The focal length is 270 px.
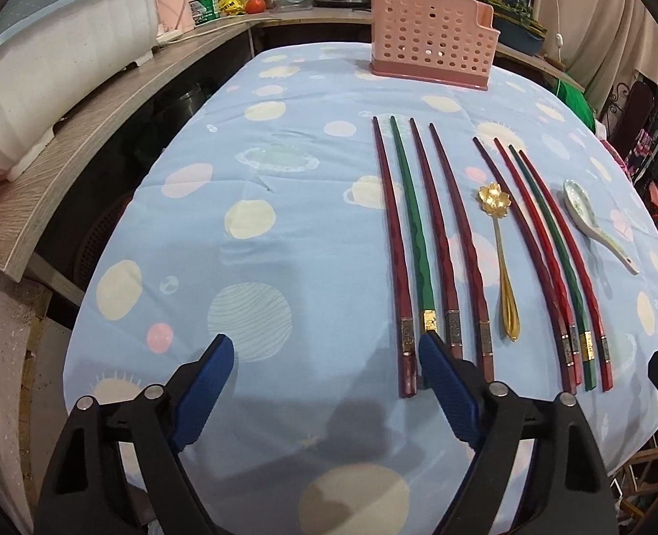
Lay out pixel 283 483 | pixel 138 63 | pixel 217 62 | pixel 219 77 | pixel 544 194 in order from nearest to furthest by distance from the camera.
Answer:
pixel 283 483, pixel 544 194, pixel 138 63, pixel 217 62, pixel 219 77

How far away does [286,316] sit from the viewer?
14.0 cm

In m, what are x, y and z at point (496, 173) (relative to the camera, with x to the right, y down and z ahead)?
(0.145, -0.080, 0.193)

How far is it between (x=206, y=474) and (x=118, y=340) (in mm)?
98

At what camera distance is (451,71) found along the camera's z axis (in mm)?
283

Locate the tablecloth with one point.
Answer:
(252, 247)

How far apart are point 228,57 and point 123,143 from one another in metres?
0.345

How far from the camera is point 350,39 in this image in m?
0.591

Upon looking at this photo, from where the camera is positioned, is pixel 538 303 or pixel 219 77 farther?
pixel 219 77

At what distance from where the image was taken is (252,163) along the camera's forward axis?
0.670 feet

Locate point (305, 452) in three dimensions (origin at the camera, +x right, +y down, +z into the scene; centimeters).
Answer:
(-1.0, 8.6, 10.5)

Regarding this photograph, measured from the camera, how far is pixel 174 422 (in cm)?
6.1

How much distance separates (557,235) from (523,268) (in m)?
0.057

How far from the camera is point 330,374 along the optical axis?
0.124 m

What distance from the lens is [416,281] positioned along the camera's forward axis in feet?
0.487

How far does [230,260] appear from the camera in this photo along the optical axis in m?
0.158

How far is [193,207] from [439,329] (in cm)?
18.3

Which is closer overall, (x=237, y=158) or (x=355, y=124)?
(x=237, y=158)
